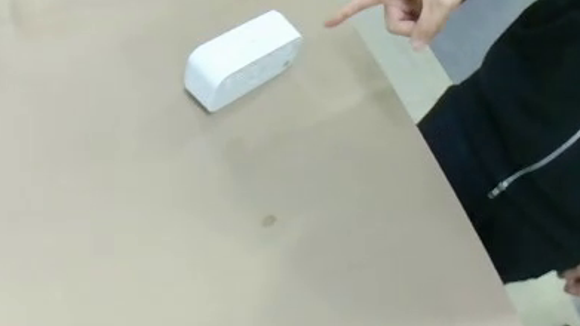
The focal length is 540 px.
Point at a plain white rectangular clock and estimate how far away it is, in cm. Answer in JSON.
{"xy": [242, 60], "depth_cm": 55.1}
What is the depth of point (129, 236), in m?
0.51
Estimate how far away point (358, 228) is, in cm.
58.1
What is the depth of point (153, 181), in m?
0.54
